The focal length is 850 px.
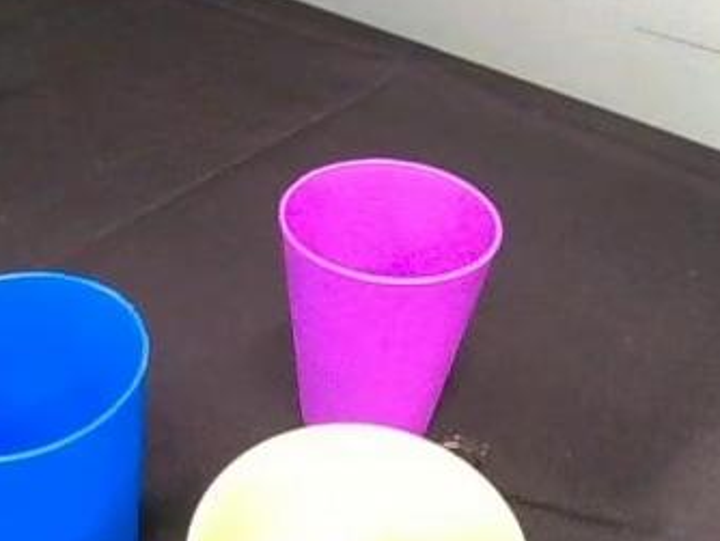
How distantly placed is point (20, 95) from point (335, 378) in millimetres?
307

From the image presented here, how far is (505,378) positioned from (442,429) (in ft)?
0.123

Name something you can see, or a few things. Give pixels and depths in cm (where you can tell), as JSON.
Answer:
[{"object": "purple cup", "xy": [384, 287], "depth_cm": 22.7}, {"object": "blue cup", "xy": [14, 440]}]

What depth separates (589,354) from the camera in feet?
1.094

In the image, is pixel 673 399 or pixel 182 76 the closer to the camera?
pixel 673 399

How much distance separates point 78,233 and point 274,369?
4.77 inches

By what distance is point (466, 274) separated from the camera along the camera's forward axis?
23.1 centimetres

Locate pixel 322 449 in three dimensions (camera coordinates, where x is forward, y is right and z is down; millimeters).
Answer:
(170, -8, 36)

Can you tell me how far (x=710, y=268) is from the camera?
0.386m

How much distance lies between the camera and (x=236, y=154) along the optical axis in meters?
0.435

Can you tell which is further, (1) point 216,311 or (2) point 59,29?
(2) point 59,29

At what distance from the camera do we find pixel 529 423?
300 mm

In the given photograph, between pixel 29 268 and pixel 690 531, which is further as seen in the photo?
pixel 29 268

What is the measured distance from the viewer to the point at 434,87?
20.13 inches

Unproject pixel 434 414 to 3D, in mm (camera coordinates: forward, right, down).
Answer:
(299, 26, 51)

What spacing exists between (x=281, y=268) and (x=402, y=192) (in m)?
0.097

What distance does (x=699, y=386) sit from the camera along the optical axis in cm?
32.4

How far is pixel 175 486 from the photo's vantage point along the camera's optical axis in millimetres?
263
